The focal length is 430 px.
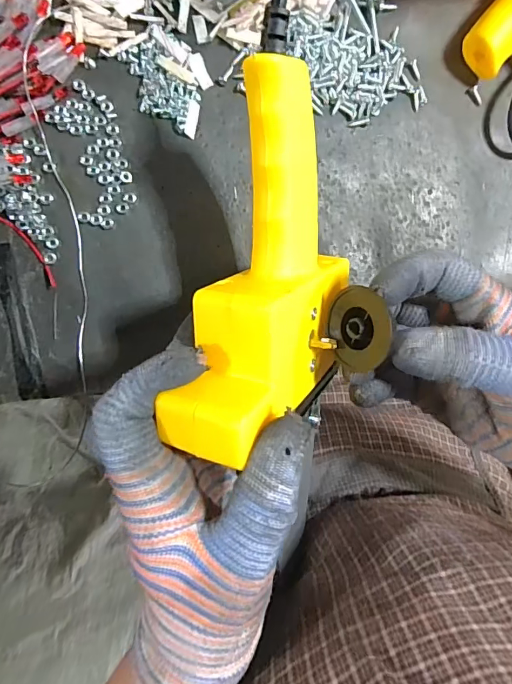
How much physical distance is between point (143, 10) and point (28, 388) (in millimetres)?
243

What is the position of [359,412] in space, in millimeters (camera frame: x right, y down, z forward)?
(92, 55, 389)

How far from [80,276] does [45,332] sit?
40 mm

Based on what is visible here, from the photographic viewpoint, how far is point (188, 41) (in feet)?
0.806

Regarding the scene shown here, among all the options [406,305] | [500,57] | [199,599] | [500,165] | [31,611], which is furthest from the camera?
[31,611]

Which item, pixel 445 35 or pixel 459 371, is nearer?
pixel 459 371

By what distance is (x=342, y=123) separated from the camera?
10.39 inches

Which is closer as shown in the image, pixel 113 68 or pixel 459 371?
pixel 459 371

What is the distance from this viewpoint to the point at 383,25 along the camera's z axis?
0.256 meters

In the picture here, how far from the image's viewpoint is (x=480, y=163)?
28.1 centimetres

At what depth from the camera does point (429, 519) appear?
0.845 ft

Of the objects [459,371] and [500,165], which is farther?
[500,165]

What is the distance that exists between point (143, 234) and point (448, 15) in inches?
10.22

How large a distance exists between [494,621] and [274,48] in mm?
251

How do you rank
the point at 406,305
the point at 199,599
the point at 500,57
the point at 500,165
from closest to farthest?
the point at 199,599 < the point at 406,305 < the point at 500,57 < the point at 500,165

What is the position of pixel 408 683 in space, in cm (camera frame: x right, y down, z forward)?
(5.6, 12.0, 17.5)

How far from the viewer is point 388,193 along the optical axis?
27.6 centimetres

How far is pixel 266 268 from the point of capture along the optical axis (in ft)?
0.661

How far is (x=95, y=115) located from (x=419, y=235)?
0.224 m

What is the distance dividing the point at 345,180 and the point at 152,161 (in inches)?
4.99

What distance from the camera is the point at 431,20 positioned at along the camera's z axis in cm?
26.3

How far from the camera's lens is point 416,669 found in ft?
0.584

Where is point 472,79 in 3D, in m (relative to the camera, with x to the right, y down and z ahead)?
(0.152, -0.187, 0.271)
